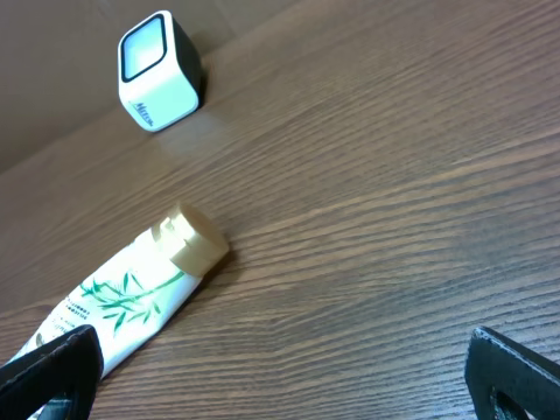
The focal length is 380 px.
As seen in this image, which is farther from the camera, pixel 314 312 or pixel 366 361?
pixel 314 312

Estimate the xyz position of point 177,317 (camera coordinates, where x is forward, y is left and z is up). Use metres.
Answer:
(0.265, 0.071, -0.076)

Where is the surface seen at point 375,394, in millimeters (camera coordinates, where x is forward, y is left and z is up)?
(173, -44, -85)

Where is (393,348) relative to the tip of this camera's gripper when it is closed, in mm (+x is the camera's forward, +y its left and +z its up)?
(86, -54, -32)

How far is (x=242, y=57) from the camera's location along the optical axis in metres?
0.49

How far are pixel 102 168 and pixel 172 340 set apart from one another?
329 millimetres

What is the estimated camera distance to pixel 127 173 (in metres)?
0.45

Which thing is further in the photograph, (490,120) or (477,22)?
(477,22)

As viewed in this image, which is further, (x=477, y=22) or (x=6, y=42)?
(x=6, y=42)

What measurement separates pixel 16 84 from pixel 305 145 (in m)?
0.59

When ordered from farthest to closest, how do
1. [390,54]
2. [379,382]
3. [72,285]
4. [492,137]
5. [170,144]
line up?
1. [170,144]
2. [72,285]
3. [390,54]
4. [492,137]
5. [379,382]

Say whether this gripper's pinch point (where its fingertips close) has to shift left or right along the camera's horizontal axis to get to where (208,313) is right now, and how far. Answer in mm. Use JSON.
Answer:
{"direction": "left", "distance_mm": 48}

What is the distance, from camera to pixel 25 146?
752 mm

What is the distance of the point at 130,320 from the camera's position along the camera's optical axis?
255 millimetres

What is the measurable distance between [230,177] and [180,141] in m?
0.13

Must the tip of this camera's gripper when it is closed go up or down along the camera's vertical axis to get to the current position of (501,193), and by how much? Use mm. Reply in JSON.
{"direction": "up", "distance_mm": 43}

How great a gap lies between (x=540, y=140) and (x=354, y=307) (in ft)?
0.45

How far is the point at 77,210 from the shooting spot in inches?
18.24

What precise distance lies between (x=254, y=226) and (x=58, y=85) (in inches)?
21.52

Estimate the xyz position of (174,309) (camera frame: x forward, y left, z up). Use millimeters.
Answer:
(258, 72, -68)

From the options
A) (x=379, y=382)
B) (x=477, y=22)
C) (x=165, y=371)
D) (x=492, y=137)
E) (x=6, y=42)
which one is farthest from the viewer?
(x=6, y=42)

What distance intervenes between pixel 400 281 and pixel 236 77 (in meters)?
0.35

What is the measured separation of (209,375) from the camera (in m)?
0.22

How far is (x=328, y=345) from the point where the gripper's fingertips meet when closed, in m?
0.11

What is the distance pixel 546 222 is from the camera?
17.8 cm

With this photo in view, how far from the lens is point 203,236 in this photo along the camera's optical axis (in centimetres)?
24.7

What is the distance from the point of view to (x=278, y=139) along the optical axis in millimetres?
333
